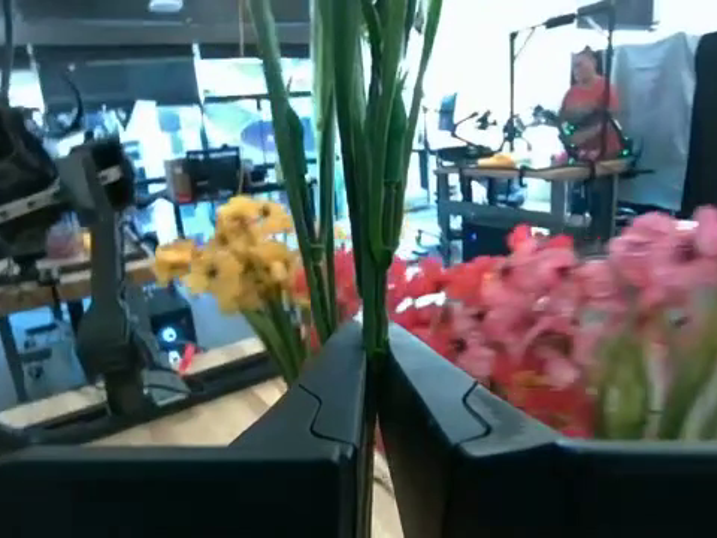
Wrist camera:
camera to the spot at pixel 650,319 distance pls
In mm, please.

About 185 mm.

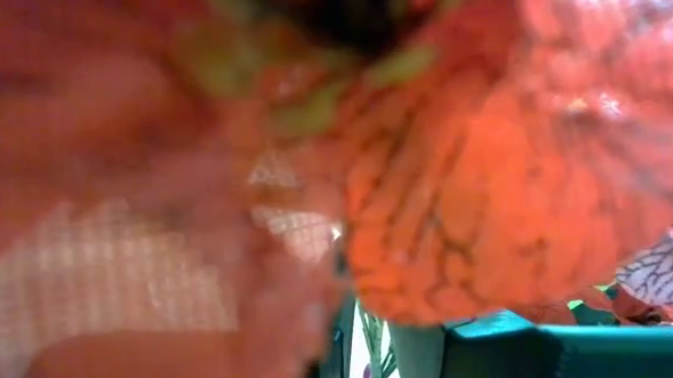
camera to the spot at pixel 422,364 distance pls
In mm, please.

About 70 mm.

